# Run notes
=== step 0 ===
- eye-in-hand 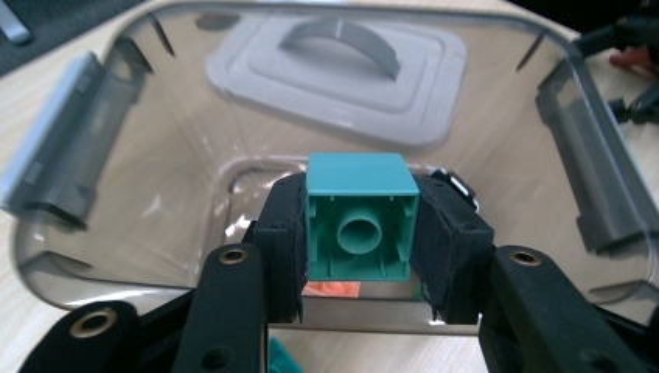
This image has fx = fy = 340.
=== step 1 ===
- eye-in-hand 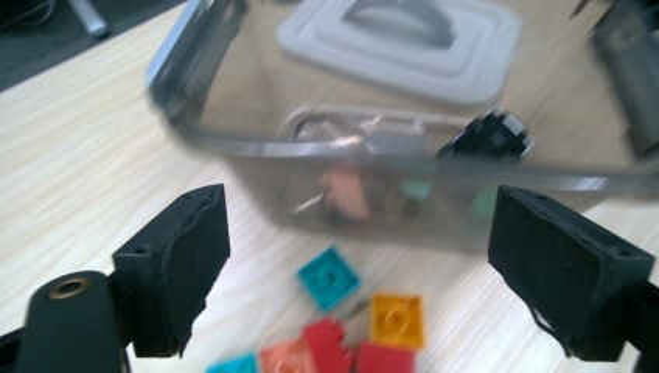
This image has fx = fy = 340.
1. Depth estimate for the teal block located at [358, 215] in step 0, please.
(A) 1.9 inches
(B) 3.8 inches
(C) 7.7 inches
B
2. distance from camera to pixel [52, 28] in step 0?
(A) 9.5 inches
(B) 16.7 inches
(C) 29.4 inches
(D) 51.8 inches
D
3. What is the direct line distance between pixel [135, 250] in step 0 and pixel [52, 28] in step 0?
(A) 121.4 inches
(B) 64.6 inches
B
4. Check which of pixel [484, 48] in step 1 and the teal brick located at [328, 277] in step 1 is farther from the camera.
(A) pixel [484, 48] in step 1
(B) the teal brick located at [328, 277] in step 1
A
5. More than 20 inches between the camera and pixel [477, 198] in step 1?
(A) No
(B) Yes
A
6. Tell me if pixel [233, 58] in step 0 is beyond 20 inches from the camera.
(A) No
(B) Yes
A
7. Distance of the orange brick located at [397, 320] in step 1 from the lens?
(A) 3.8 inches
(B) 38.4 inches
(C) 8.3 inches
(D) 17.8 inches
C
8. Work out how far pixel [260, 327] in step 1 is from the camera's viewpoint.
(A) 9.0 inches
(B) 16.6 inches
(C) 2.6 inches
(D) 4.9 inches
A
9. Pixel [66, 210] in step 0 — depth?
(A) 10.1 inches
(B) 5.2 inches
B
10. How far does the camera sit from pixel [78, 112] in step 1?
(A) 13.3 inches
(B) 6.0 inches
A
